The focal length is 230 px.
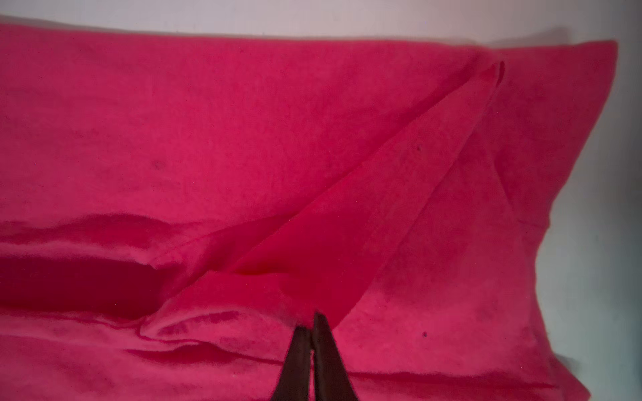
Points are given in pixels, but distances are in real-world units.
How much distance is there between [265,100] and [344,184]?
66 mm

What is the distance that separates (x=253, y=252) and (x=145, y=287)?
0.217 feet

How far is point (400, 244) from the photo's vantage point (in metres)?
0.125

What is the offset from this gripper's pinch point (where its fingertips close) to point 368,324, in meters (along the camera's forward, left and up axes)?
(0.033, -0.034, -0.016)

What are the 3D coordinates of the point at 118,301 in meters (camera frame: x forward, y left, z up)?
(0.127, 0.109, -0.055)

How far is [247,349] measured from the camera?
0.123m

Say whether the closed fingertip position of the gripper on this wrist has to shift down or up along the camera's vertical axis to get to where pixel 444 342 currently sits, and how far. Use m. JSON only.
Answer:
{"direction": "down", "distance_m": 0.024}

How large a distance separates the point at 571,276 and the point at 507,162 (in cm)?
7.7

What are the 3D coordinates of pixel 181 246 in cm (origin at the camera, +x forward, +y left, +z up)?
(12.7, 7.2, -2.5)

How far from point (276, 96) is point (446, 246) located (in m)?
0.125

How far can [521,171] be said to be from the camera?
124 millimetres

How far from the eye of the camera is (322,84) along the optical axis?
0.133m

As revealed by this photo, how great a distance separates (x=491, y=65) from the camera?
123 millimetres

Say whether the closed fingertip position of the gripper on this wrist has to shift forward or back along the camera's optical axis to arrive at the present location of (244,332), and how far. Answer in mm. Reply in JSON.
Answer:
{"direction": "forward", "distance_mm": 25}

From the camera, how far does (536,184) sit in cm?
12.3

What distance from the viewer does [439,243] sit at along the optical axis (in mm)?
123

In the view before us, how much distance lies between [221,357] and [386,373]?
0.094 meters

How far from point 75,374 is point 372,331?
0.534ft

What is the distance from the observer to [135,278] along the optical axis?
128 millimetres

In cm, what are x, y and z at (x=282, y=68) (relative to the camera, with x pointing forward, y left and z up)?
(13.3, 1.6, 7.2)

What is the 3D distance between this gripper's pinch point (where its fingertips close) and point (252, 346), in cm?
4.8

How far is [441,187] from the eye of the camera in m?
0.125
